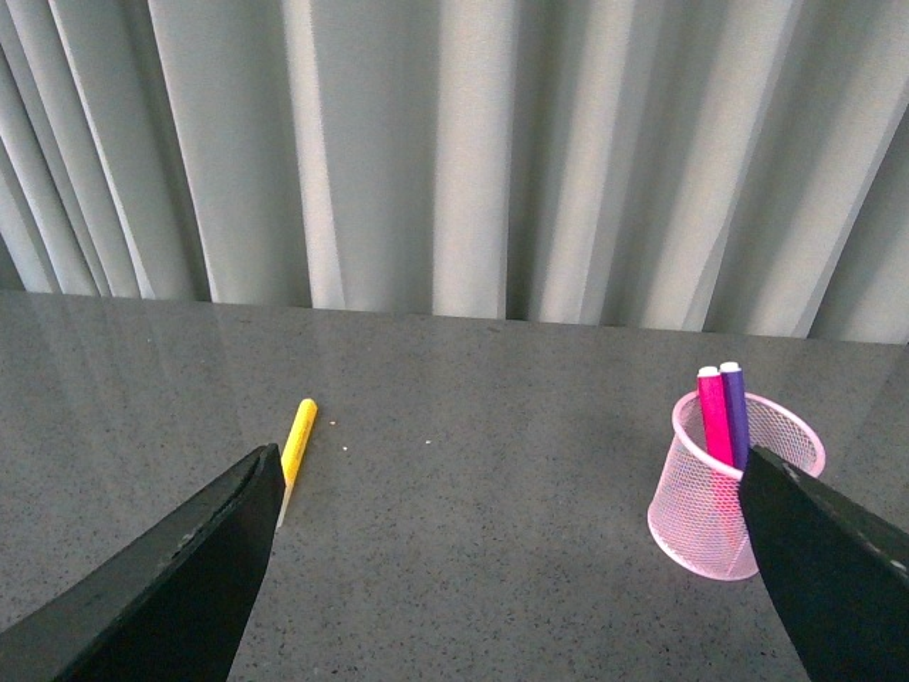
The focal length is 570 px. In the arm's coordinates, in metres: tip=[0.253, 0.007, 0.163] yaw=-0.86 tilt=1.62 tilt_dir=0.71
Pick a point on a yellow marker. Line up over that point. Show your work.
Yellow marker: at (298, 426)
Spot straight below the gripper: below the image
Offset right in the image ≈ -0.129 m
Offset up in the image ≈ 0.308 m
Image right, in the arm's axes = (cos(yaw), sin(yaw)) = (cos(-0.86), sin(-0.86)) = (0.652, -0.758)
Image up, in the arm's axes = (-sin(yaw), cos(yaw)) = (0.758, 0.652)
Move = offset right × image right + offset up × image up = -0.129 × (0.652, -0.758) + 0.308 × (0.758, 0.652) = (0.149, 0.299) m
Goal = tip + move = (0.253, 0.007) + (0.149, 0.299) = (0.402, 0.306) m
Distance to move = √(0.149² + 0.299²) = 0.334 m
Lined up to begin with (within 0.02 m)? 0.334 ≥ 0.02, so no
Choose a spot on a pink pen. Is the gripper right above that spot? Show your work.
Pink pen: at (712, 394)
Spot straight below the gripper: below the image
Offset right in the image ≈ 0.158 m
Offset up in the image ≈ 0.222 m
Image right, in the arm's axes = (cos(yaw), sin(yaw)) = (cos(-0.86), sin(-0.86)) = (0.652, -0.758)
Image up, in the arm's axes = (-sin(yaw), cos(yaw)) = (0.758, 0.652)
Move = offset right × image right + offset up × image up = 0.158 × (0.652, -0.758) + 0.222 × (0.758, 0.652) = (0.271, 0.025) m
Goal = tip + move = (0.253, 0.007) + (0.271, 0.025) = (0.524, 0.032) m
Distance to move = √(0.271² + 0.025²) = 0.272 m
Lined up (within 0.02 m)? 0.272 ≥ 0.02, so no
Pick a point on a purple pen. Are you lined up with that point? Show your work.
Purple pen: at (733, 377)
Spot straight below the gripper: below the image
Offset right in the image ≈ 0.170 m
Offset up in the image ≈ 0.225 m
Image right, in the arm's axes = (cos(yaw), sin(yaw)) = (cos(-0.86), sin(-0.86)) = (0.652, -0.758)
Image up, in the arm's axes = (-sin(yaw), cos(yaw)) = (0.758, 0.652)
Move = offset right × image right + offset up × image up = 0.170 × (0.652, -0.758) + 0.225 × (0.758, 0.652) = (0.281, 0.018) m
Goal = tip + move = (0.253, 0.007) + (0.281, 0.018) = (0.534, 0.025) m
Distance to move = √(0.281² + 0.018²) = 0.282 m
Lined up (within 0.02 m)? 0.282 ≥ 0.02, so no
